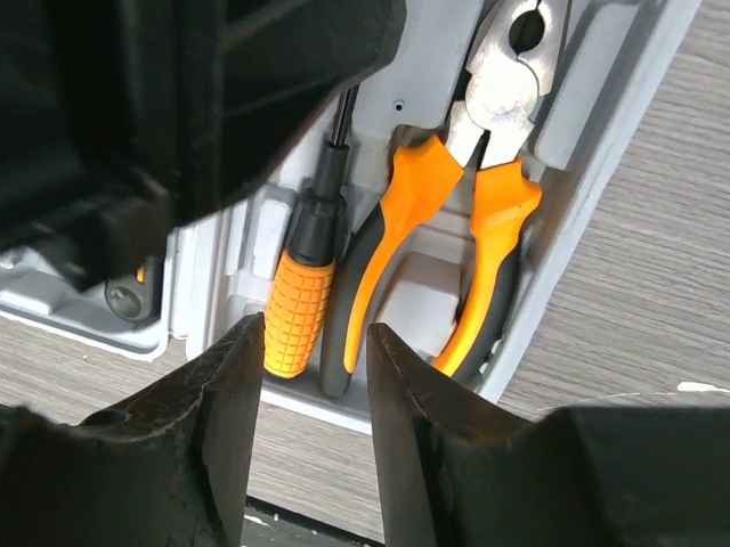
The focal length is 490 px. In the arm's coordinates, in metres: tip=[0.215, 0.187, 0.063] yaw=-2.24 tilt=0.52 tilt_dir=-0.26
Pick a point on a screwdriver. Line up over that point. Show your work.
Screwdriver: at (305, 268)
Where the gripper would land: (333, 290)
Gap right in the picture: about -0.010 m
Gap up in the picture: about 0.009 m
Picture right, in the arm's axes = (cos(yaw), sin(yaw)) = (cos(-2.24), sin(-2.24)) = (-0.620, -0.784)
Picture up, in the arm's axes = (-sin(yaw), cos(yaw)) = (0.784, -0.620)
Move = gap right * picture right + gap up * picture up = -0.010 * (-0.620, -0.784) + 0.009 * (0.784, -0.620) = (0.013, 0.002) m
Goal = tip + move = (0.215, 0.187) + (0.013, 0.002) = (0.228, 0.189) m
Distance to move = sqrt(0.013^2 + 0.002^2) = 0.013 m
Lined up to begin with (within 0.02 m)? 0.013 < 0.02, so yes
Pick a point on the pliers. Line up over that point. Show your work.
Pliers: at (513, 57)
Where the gripper would land: (333, 290)
Gap right in the picture: about 0.049 m
Gap up in the picture: about 0.076 m
Picture right, in the arm's axes = (cos(yaw), sin(yaw)) = (cos(-2.24), sin(-2.24)) = (-0.620, -0.784)
Picture up, in the arm's axes = (-sin(yaw), cos(yaw)) = (0.784, -0.620)
Move = gap right * picture right + gap up * picture up = 0.049 * (-0.620, -0.784) + 0.076 * (0.784, -0.620) = (0.029, -0.086) m
Goal = tip + move = (0.215, 0.187) + (0.029, -0.086) = (0.244, 0.101) m
Distance to move = sqrt(0.029^2 + (-0.086)^2) = 0.091 m
Lined up to begin with (within 0.02 m)? 0.091 >= 0.02, so no
